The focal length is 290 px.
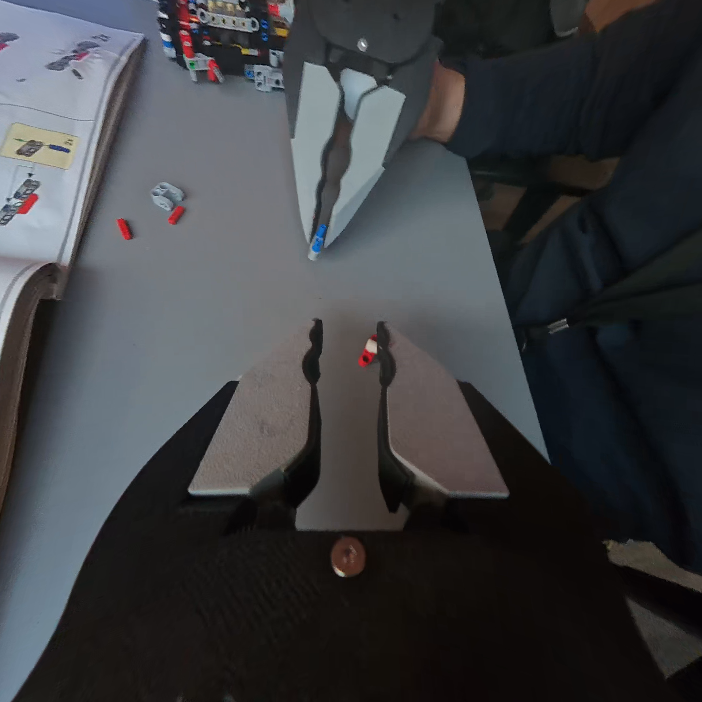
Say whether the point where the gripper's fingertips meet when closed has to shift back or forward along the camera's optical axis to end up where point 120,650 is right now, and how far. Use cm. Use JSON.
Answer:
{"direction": "back", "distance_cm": 11.2}

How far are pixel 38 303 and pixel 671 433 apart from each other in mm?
412

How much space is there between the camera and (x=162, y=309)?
18.6 centimetres

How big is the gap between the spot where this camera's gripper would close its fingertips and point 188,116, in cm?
24.6

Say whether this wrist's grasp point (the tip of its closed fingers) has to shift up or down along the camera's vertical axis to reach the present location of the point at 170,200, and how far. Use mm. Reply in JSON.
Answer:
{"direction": "up", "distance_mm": 90}

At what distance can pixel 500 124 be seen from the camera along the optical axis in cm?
28.8

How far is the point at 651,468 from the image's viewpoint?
0.217 meters

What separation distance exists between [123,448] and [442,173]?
343 mm

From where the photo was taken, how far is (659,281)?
209 millimetres

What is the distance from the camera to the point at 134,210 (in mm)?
206

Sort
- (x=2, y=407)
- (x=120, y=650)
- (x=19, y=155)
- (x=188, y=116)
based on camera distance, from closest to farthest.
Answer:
(x=120, y=650), (x=2, y=407), (x=19, y=155), (x=188, y=116)

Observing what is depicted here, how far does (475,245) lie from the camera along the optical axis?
270mm

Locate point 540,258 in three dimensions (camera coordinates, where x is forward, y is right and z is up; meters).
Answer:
(0.295, 0.190, 0.093)

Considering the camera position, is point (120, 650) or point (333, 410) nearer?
point (120, 650)

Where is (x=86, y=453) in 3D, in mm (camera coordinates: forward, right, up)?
(151, -135, -53)

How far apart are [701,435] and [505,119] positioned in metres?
0.305

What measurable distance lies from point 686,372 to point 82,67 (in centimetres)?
48.7

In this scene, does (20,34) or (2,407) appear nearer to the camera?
(2,407)

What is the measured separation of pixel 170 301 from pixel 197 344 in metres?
0.035

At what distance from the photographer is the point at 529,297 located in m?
0.294

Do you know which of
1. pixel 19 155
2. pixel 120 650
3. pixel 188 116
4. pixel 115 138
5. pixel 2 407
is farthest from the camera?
pixel 188 116

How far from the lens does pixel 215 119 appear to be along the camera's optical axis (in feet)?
0.831

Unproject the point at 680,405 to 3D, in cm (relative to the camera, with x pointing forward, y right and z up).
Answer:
(19.9, 22.3, -3.7)

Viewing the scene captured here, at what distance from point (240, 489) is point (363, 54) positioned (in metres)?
0.234

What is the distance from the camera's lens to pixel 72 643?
0.044m

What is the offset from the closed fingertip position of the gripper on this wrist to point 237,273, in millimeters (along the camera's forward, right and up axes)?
(54, -80, 39)

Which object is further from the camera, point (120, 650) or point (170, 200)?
point (170, 200)
